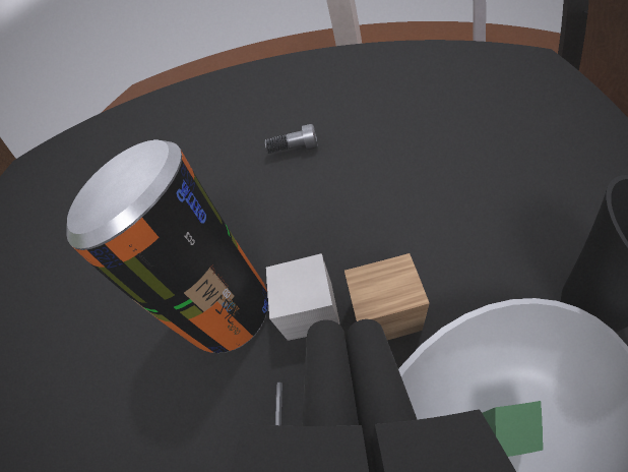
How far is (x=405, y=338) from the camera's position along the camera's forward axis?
16.7 cm

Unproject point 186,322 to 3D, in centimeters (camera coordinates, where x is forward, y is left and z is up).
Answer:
(14.4, 6.6, -4.5)

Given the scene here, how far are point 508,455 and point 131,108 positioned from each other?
2.757ft

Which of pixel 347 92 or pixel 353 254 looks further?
pixel 347 92

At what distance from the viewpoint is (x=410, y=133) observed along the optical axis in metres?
0.288

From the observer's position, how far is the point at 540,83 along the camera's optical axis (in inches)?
12.59

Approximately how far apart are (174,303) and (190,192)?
0.172 feet

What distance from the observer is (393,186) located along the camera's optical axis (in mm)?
245

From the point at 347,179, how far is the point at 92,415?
0.953 ft

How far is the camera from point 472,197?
0.220 m

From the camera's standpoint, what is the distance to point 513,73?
347 mm

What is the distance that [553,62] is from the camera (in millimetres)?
365

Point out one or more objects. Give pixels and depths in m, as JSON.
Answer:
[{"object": "cube", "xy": [300, 295], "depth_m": 0.162}, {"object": "bowl", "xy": [546, 370], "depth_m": 0.123}, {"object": "can", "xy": [168, 247], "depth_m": 0.112}, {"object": "bolt", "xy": [294, 140], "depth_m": 0.292}, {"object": "cup", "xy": [610, 259], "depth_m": 0.094}, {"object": "block", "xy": [389, 295], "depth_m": 0.147}]

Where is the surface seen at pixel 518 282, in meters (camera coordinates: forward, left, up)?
(0.168, -0.134, -0.030)

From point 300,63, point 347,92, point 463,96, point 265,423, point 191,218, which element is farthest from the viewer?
point 300,63

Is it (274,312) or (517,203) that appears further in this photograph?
(517,203)

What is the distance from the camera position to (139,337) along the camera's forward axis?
203 millimetres

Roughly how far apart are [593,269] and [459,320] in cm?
8.0
